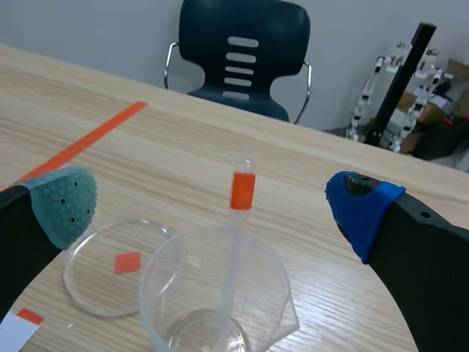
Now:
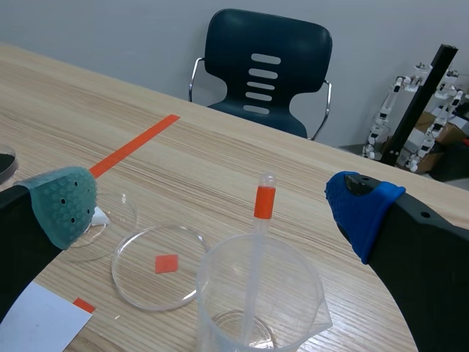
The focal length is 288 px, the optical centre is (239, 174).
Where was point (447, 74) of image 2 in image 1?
[426, 53]
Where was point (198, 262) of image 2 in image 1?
[164, 259]
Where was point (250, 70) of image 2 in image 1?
[228, 54]
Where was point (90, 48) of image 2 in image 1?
[56, 35]
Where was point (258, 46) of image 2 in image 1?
[234, 29]
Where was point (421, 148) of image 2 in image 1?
[403, 129]
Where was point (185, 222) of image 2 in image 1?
[150, 216]
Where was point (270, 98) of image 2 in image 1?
[250, 83]
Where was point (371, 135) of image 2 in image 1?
[353, 117]
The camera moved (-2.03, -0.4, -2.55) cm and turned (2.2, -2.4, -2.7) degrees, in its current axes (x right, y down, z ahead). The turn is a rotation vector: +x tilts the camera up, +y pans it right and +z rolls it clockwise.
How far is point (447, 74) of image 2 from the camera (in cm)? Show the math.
In image 1: (426, 53)
Lens distortion: small
Corrected for the turn = (426, 53) rotated by (-2.2, 2.4, 2.7) degrees = (446, 72)
Disparity in y = 72 - 74 = -2 px, too small to triangulate
Depth by eye ≈ 142.3 cm
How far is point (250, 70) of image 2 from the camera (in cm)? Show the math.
In image 1: (228, 54)
Lens distortion: small
Corrected for the turn = (228, 54) rotated by (-2.2, 2.4, 2.7) degrees = (245, 67)
Disparity in x = 245 - 250 = -5 px, too small to triangulate
Depth by eye ≈ 111.7 cm
